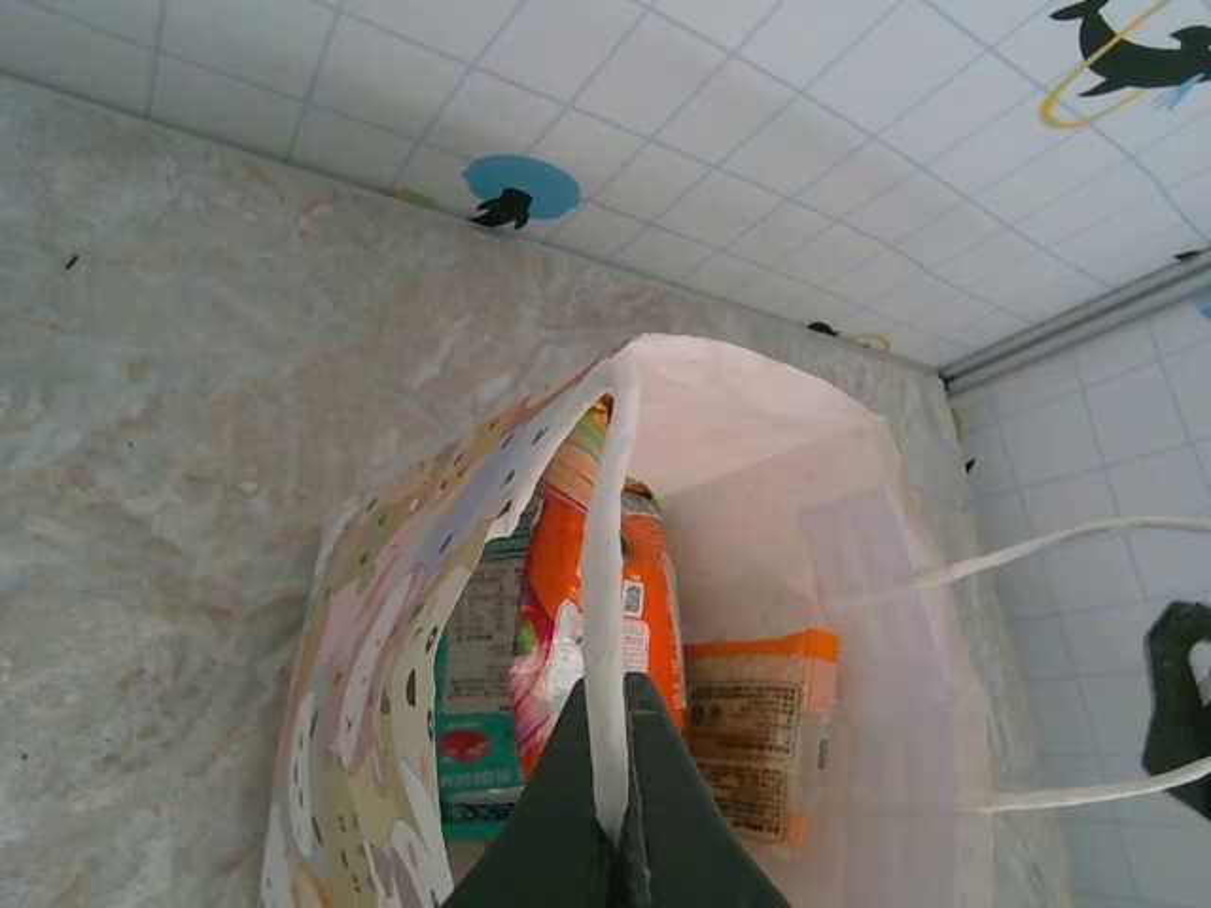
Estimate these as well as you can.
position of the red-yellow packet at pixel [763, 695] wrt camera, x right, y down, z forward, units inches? 2.4, 3.6, 11.1
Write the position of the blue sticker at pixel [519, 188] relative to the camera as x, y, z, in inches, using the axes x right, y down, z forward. -2.4, -7.7, 21.3
